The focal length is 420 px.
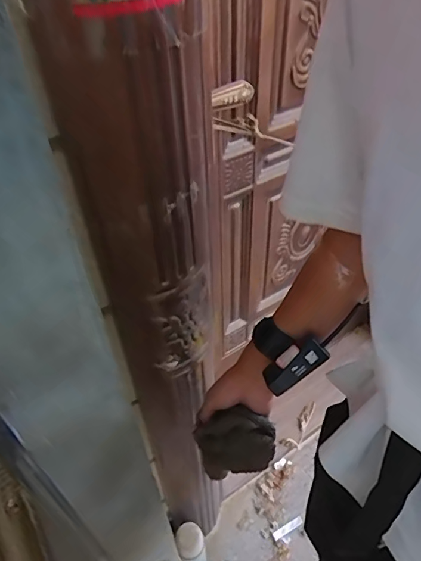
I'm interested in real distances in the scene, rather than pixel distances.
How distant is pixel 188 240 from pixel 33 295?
0.674ft

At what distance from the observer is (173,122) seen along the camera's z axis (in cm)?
35.9

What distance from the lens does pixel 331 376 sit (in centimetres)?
47.4

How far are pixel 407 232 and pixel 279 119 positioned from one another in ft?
1.978

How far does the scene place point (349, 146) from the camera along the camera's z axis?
36.1 cm

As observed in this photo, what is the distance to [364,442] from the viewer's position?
1.256ft

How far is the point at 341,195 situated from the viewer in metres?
0.390

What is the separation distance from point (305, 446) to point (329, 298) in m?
1.011

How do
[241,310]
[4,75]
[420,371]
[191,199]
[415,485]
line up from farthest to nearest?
[241,310] → [191,199] → [415,485] → [420,371] → [4,75]

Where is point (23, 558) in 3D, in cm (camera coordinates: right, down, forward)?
(-14.1, 20.9, 31.6)

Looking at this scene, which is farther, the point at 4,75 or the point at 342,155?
the point at 342,155

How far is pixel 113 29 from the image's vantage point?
11.61 inches

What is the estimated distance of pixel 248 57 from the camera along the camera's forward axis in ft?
2.227

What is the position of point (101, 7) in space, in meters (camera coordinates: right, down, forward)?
(-0.073, -0.182, 0.281)

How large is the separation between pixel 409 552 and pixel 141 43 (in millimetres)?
456

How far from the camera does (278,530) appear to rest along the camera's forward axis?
116.3 cm

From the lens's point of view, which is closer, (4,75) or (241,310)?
(4,75)

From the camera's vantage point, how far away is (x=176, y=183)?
1.306 ft

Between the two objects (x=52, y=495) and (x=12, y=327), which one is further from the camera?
(x=52, y=495)

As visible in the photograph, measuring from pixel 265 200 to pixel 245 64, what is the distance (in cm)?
29.1

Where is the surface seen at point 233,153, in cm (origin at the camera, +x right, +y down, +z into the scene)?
(4.2, -23.4, 77.2)

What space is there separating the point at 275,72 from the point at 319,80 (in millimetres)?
443

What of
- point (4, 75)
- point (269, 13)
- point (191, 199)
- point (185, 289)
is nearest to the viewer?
point (4, 75)
